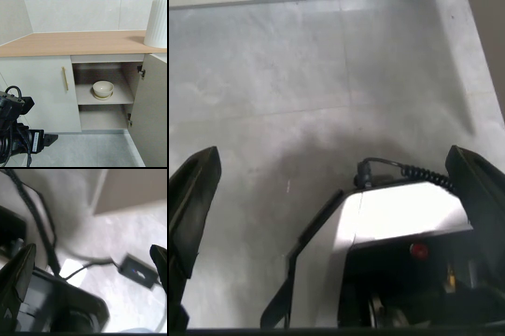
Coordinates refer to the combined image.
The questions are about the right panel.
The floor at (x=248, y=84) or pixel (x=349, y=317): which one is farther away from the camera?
The floor at (x=248, y=84), it's more distant.
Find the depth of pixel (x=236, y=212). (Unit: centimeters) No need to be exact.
Pixel (x=236, y=212) sits about 74 cm away.
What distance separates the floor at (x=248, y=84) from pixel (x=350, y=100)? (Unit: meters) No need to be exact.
I get 0.26 m.
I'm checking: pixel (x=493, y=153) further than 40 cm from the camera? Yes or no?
Yes.
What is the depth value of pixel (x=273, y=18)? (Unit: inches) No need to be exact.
Roughly 29 in from the viewpoint.
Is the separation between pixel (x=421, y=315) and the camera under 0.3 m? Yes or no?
No.
